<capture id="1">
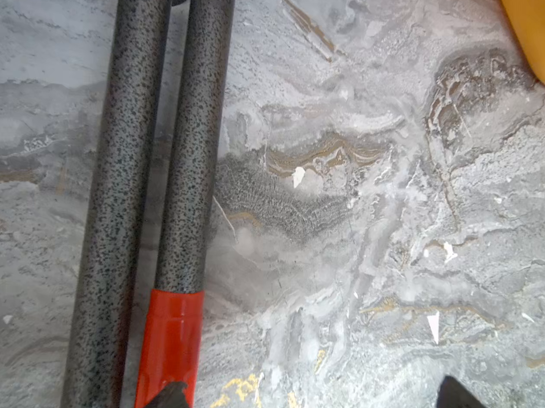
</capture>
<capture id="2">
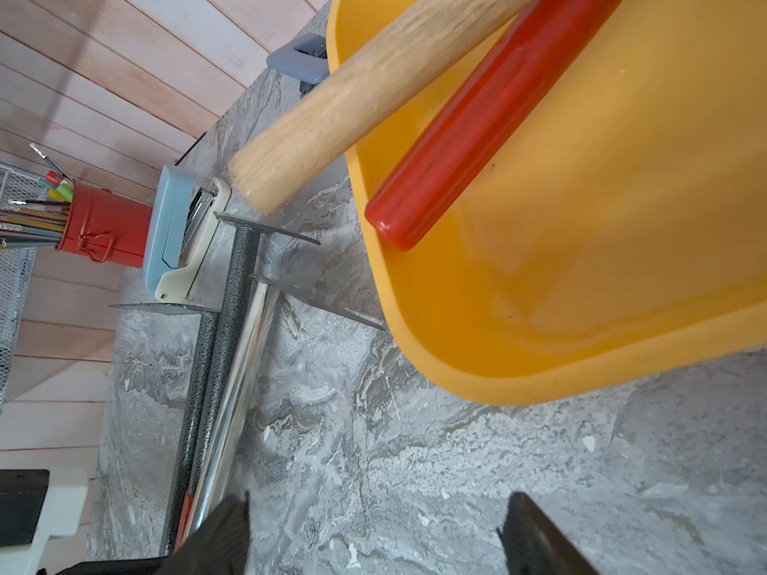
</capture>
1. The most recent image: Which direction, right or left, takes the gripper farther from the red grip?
left
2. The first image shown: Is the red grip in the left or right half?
left
